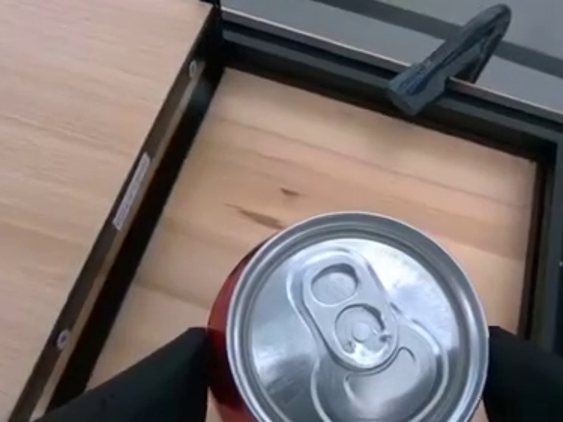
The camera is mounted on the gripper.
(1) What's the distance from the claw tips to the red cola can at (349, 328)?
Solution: 1.5cm
